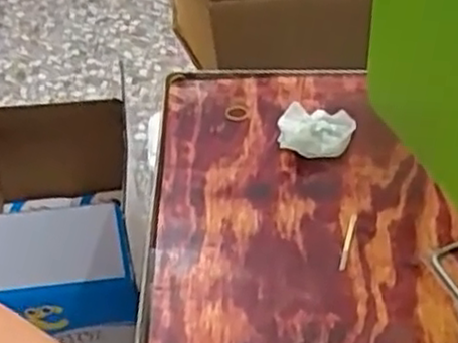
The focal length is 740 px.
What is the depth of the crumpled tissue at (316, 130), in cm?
66.8
